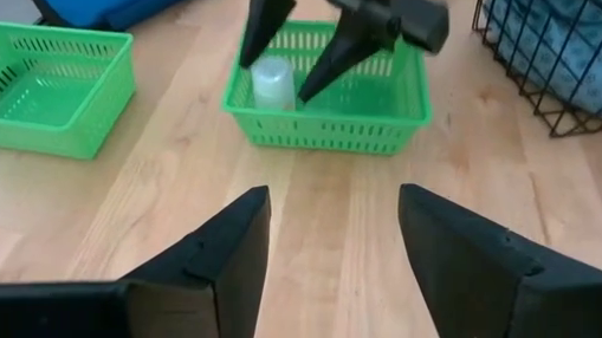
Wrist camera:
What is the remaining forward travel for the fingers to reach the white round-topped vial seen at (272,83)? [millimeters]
191
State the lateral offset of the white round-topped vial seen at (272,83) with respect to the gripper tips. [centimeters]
3.2 to the left
